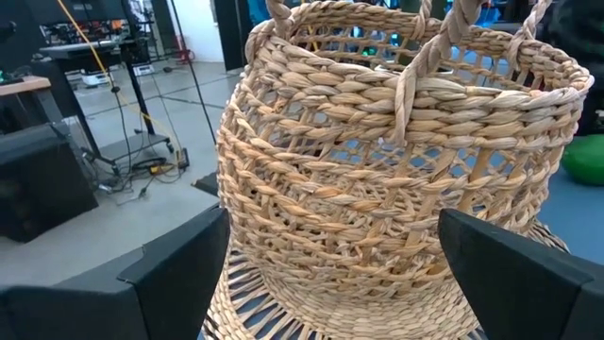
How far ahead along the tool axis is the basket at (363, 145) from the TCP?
3.1 inches

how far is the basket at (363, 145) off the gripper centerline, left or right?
1.0 inches right

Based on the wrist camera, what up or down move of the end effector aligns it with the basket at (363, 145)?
0.3 inches up

